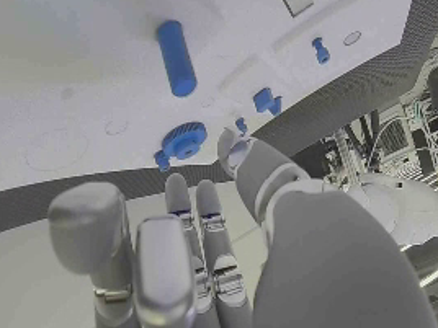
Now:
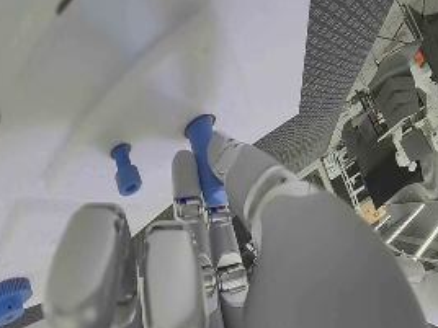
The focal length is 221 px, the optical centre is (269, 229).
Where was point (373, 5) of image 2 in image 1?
out of view
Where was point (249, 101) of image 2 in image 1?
[377, 28]
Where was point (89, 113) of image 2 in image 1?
[317, 13]
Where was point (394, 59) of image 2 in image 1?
out of view
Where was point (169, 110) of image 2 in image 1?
[343, 23]
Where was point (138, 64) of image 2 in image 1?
out of view
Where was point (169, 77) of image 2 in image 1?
[351, 7]
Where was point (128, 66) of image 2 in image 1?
out of view
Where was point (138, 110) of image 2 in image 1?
[333, 18]
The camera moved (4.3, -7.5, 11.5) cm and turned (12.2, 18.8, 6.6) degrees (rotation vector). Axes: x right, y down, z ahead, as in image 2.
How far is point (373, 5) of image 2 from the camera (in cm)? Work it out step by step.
Same point in image 1: out of view, so can't triangulate
Estimated depth ≈ 11.1 cm
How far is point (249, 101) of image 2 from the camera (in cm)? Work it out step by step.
Same point in image 1: (377, 28)
Lens distortion: too large to triangulate
Estimated depth ≈ 14.0 cm
